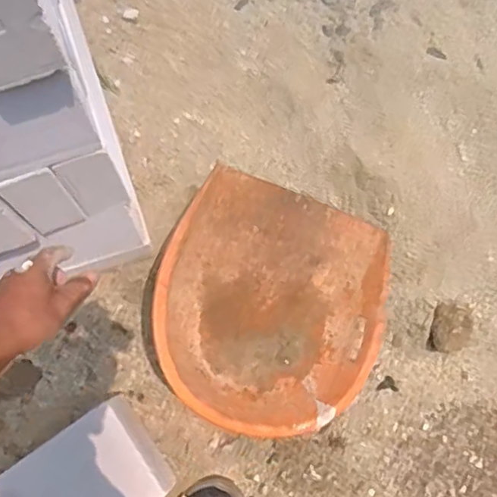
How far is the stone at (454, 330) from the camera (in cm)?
121.9
